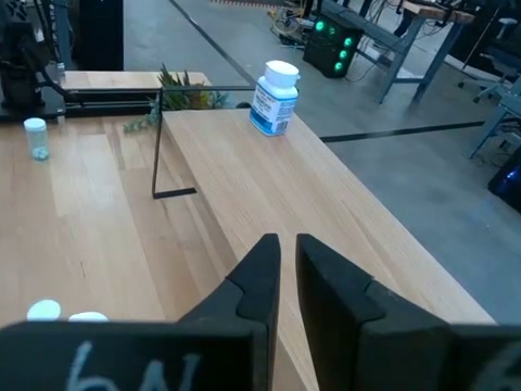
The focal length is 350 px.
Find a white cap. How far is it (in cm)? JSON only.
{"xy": [281, 74], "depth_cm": 41.5}
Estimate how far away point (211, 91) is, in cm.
63.4
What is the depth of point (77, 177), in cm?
53.4
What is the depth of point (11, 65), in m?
0.546
